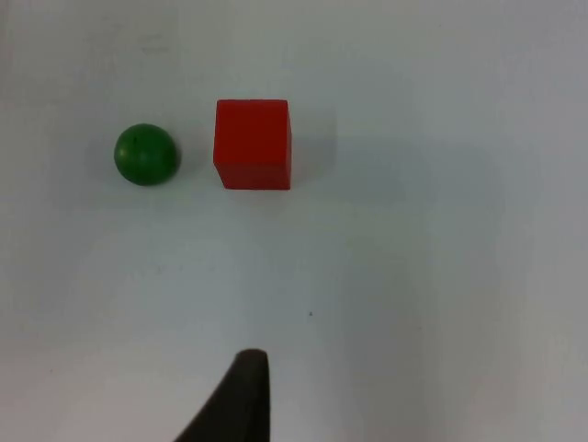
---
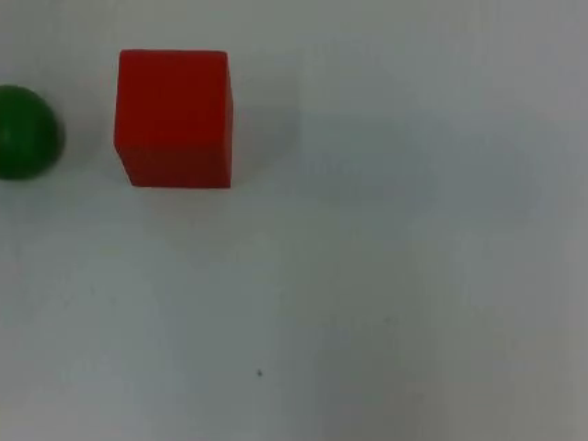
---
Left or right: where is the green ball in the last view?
Left.
